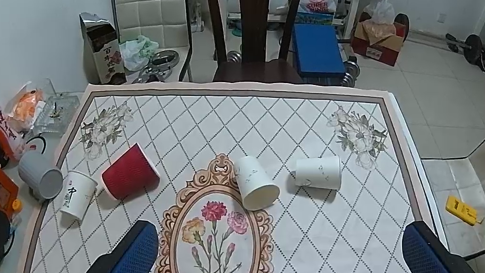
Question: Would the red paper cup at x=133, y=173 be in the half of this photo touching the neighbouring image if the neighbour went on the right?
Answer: no

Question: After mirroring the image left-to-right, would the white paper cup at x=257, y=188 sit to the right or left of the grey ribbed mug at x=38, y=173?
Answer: left

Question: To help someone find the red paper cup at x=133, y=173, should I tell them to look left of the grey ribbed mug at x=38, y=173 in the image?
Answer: no

